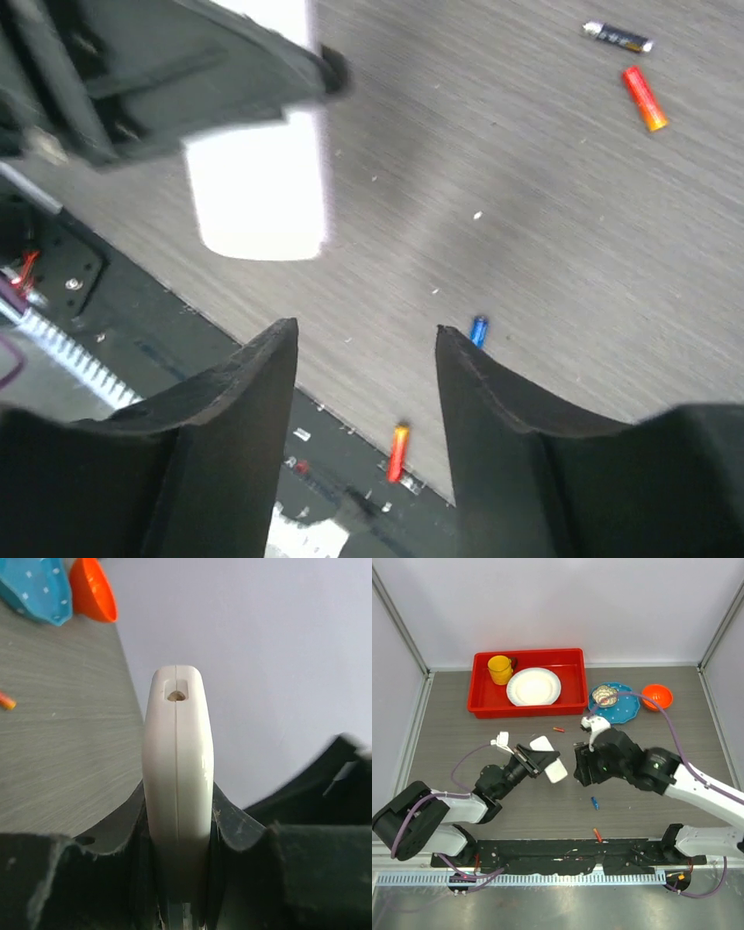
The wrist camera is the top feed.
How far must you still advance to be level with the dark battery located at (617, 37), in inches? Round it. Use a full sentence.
Measured along the approach axis, the fingertips are short of the dark battery located at (617, 37) by 9 inches.
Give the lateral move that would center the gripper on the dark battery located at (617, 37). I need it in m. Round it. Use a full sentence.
Relative to the jaws, the side-to-side position of the dark battery located at (617, 37) is 0.15 metres right.
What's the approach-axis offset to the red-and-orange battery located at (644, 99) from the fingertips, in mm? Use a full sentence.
The forward offset of the red-and-orange battery located at (644, 99) from the gripper's fingertips along the approach axis is 187 millimetres.
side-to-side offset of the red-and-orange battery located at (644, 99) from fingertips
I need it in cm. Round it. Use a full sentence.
The side-to-side move that centers the gripper on the red-and-orange battery located at (644, 99) is 17 centimetres right.
